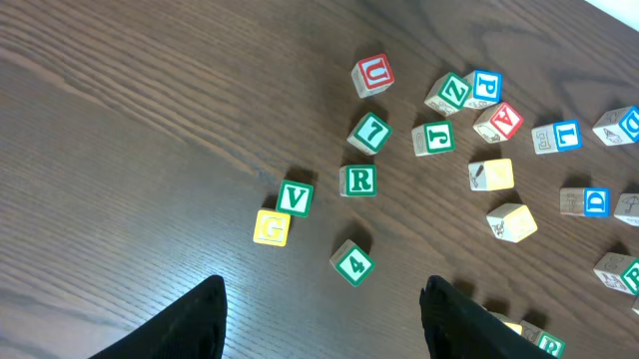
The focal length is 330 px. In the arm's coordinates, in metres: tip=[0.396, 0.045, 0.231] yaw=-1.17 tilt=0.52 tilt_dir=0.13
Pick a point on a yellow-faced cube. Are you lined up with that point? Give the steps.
Yellow-faced cube: at (274, 220)
Where the gripper would land: (286, 226)
Offset right in the image ~ -0.011 m
Offset up in the image ~ 0.005 m
Image right, in the arm's axes = (cos(yaw), sin(yaw)) = (cos(-1.17), sin(-1.17)) = (0.390, -0.921)
Image up, in the arm's axes = (-sin(yaw), cos(yaw)) = (0.921, 0.390)
Move = offset right * image right + offset up * image up = -0.011 * (0.390, -0.921) + 0.005 * (0.921, 0.390) = (0.000, 0.012) m
Goal = tip + move = (0.396, 0.045) + (0.000, 0.012) = (0.396, 0.057) m
Distance to move = sqrt(0.000**2 + 0.012**2) = 0.012 m
Lined up (within 0.02 m)? 0.012 < 0.02, so yes
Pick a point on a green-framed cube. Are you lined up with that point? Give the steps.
Green-framed cube: at (296, 192)
Where the gripper would land: (286, 226)
Offset right in the image ~ 0.009 m
Offset up in the image ~ 0.031 m
Image right, in the arm's axes = (cos(yaw), sin(yaw)) = (cos(-1.17), sin(-1.17)) = (0.390, -0.921)
Image up, in the arm's axes = (-sin(yaw), cos(yaw)) = (0.921, 0.390)
Move = offset right * image right + offset up * image up = 0.009 * (0.390, -0.921) + 0.031 * (0.921, 0.390) = (0.032, 0.004) m
Goal = tip + move = (0.396, 0.045) + (0.032, 0.004) = (0.428, 0.049) m
Distance to move = sqrt(0.032**2 + 0.004**2) = 0.032 m
Lined up (within 0.02 m)? 0.032 >= 0.02, so no
